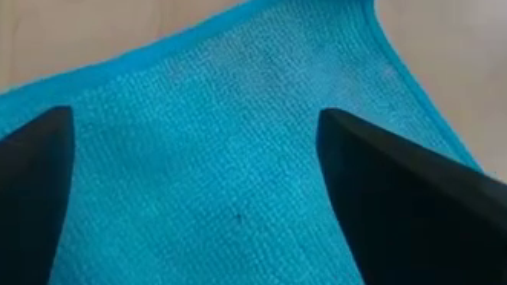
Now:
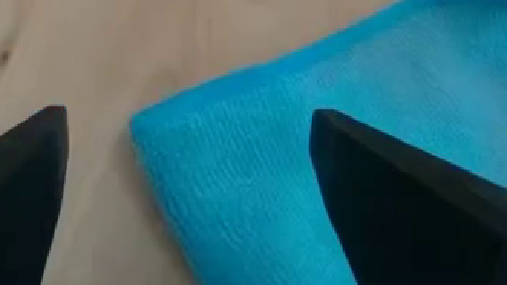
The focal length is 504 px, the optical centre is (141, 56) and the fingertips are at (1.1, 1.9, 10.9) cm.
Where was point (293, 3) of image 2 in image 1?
[117, 0]
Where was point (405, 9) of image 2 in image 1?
[258, 5]
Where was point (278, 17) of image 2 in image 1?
[98, 16]
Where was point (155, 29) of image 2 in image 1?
out of view
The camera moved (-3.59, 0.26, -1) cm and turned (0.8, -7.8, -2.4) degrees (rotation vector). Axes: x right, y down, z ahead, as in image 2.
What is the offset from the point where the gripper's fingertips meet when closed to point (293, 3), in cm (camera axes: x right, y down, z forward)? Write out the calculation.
Same point in image 1: (117, 0)
Lens distortion: small
Without the rotation = (117, 0) rotated by (-0.8, 7.8, 2.4) degrees = (188, 7)
Shift in x = 188 - 293 = -105 px
Pixels from centre = 188 - 141 = 47 px
Depth = (focal length · move right - pixels from centre · move ahead) / shift = (504 · (-3.59) - 47 · (-1)) / (-105) = (-1809.36 - (-47)) / (-105) = -1762.36 / (-105) = 16.8 cm
Right of the camera = (x - centre x) · depth / focal length = (293 - 141) · 16.8 / 504 = 5.1 cm
Down from the camera = (y - centre y) · depth / focal length = (3 - 56) · 16.8 / 504 = -1.8 cm
From the fingertips = (right, down, depth) - fingertips = (5.1, -1.8, 16.8) - (1.1, 1.9, 10.9) = (4.0, -3.7, 5.9) cm
Between the fingers? no
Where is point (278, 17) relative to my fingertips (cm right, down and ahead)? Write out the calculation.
Same point in image 1: (98, 16)
Lens distortion: small
Without the rotation = (98, 16) rotated by (-0.8, 7.8, 2.4) degrees = (168, 23)
Shift in x = 168 - 278 = -110 px
Pixels from centre = 168 - 141 = 27 px
Depth = (focal length · move right - pixels from centre · move ahead) / shift = (504 · (-3.59) - 27 · (-1)) / (-110) = (-1809.36 - (-27)) / (-110) = -1782.36 / (-110) = 16.2 cm
Right of the camera = (x - centre x) · depth / focal length = (278 - 141) · 16.2 / 504 = 4.4 cm
Down from the camera = (y - centre y) · depth / focal length = (17 - 56) · 16.2 / 504 = -1.3 cm
From the fingertips = (right, down, depth) - fingertips = (4.4, -1.3, 16.2) - (1.1, 1.9, 10.9) = (3.3, -3.2, 5.3) cm
Between the fingers? no
